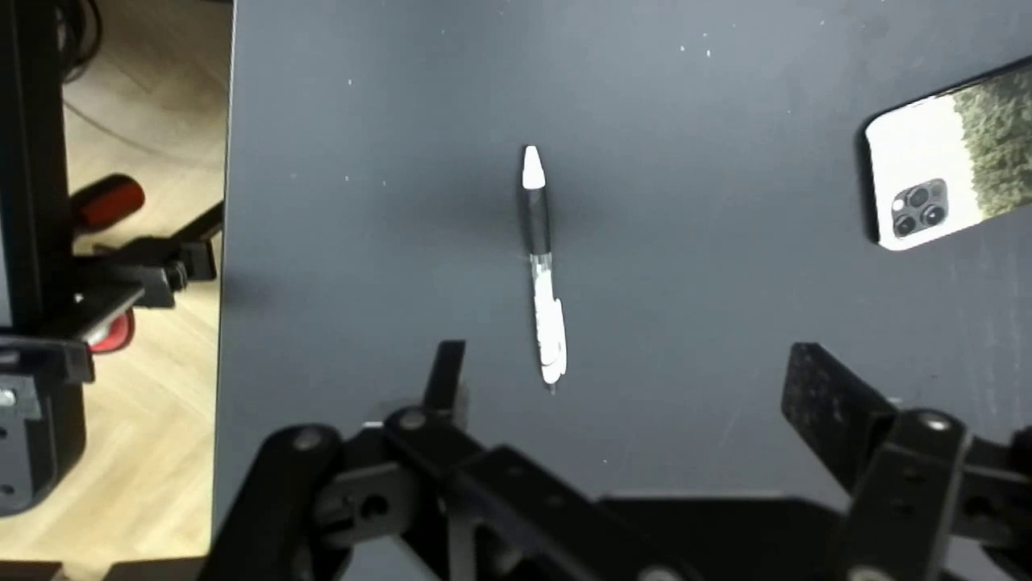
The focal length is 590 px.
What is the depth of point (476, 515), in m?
0.089
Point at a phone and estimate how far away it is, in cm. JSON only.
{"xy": [951, 142], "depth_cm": 30.3}
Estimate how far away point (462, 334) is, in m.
0.327
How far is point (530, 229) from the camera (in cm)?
30.5
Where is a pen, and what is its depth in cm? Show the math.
Location: (550, 323)
Endpoints: (531, 145), (555, 382)
Size in pixels = √((555 - 531)² + (382 - 145)²) = 238 px
Real size ≈ 13.3 cm
Distance = focal length × real size / size in pixels = 590 × 13.3 / 238 = 33.0 cm
